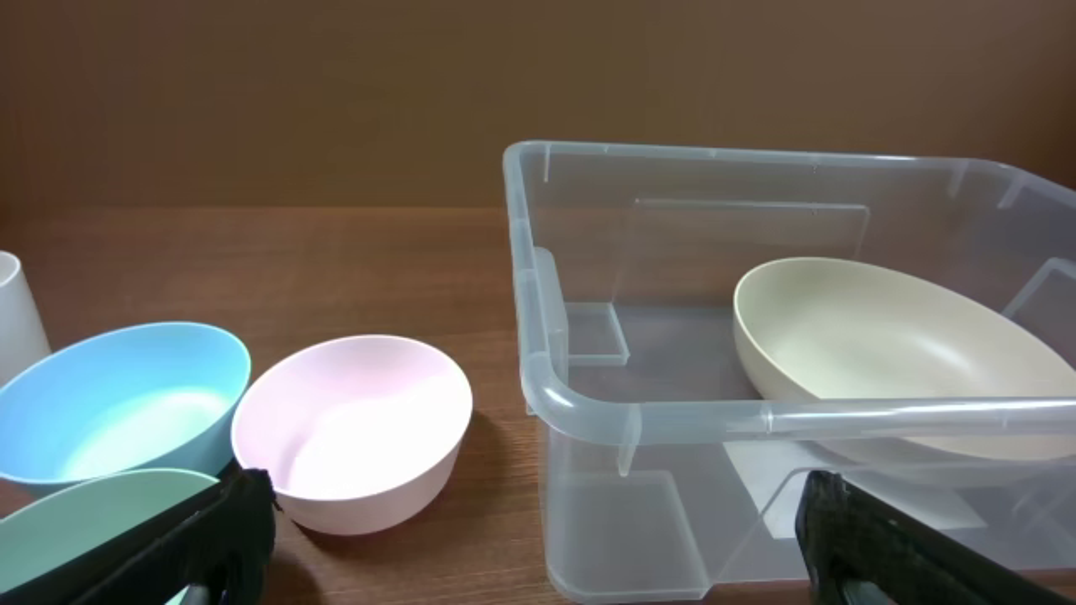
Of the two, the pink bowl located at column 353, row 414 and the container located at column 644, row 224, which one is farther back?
the container
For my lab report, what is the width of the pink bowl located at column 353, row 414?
11.3 cm
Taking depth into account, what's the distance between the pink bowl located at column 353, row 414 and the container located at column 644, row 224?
24.3 cm
